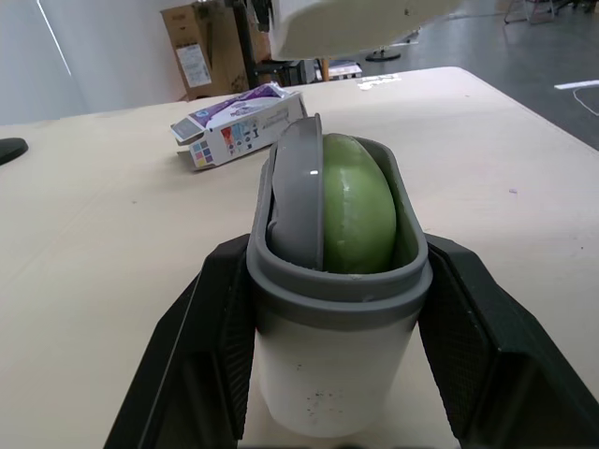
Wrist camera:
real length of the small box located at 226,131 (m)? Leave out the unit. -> 0.114
